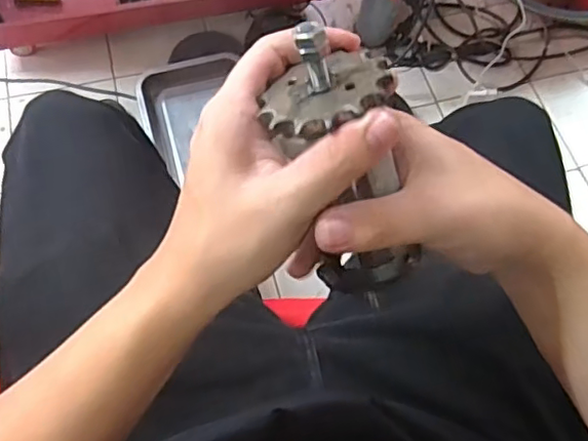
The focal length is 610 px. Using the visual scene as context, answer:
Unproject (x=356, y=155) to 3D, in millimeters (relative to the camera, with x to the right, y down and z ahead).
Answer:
(24, -25, 232)

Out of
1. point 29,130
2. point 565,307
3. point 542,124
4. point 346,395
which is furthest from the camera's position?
point 542,124

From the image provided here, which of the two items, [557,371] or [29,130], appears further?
[29,130]

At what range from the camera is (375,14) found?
3.930 ft

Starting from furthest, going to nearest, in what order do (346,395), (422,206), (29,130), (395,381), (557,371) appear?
(29,130) > (395,381) > (346,395) > (557,371) > (422,206)

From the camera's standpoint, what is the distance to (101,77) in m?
1.180

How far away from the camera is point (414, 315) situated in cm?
45.5

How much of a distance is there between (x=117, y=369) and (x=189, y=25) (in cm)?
108.1

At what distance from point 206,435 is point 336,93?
0.250m

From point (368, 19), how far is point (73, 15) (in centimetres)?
59.0

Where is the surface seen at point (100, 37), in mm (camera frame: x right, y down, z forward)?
(-395, -373, 1184)

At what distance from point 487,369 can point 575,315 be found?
0.155m

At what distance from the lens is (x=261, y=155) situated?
25.6 cm

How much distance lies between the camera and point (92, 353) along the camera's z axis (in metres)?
0.267

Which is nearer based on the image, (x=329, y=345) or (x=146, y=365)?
(x=146, y=365)

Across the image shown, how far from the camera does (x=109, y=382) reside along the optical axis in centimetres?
26.5

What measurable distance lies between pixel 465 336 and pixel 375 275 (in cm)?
18.6

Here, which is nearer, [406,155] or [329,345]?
[406,155]

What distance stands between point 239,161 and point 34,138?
13.66 inches

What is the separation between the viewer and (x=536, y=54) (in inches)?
50.03

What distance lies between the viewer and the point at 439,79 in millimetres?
1221

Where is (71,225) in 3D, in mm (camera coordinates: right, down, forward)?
(-169, 3, 455)

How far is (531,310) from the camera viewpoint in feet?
1.050
